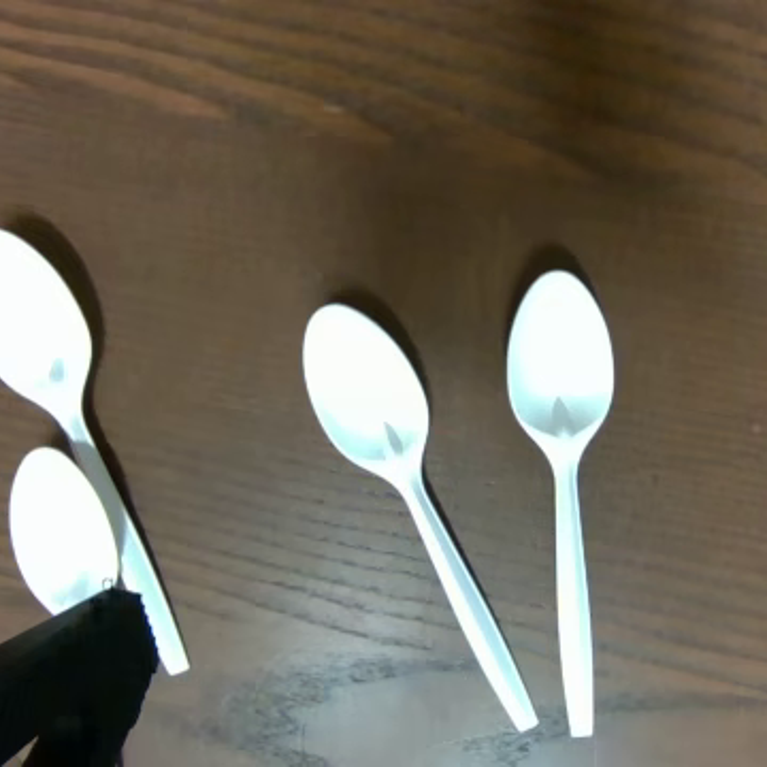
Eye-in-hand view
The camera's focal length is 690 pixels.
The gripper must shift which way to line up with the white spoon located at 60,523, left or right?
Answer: left
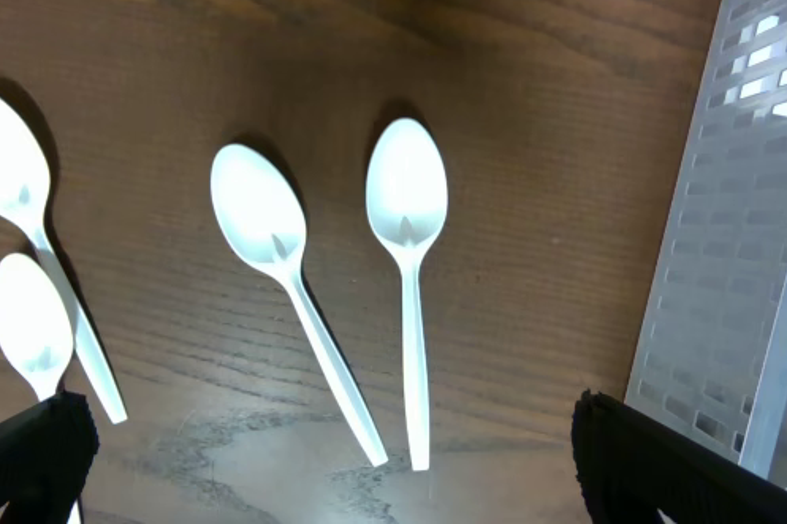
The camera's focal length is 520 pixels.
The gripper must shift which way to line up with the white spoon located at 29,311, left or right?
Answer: left
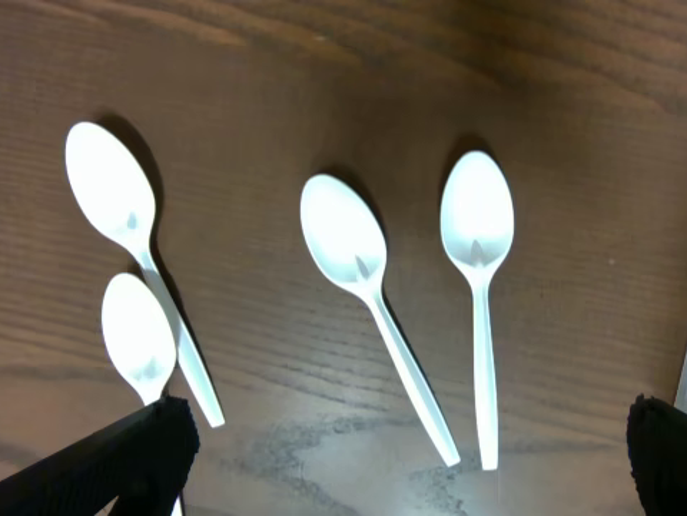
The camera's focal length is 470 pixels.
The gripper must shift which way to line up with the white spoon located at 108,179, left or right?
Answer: left
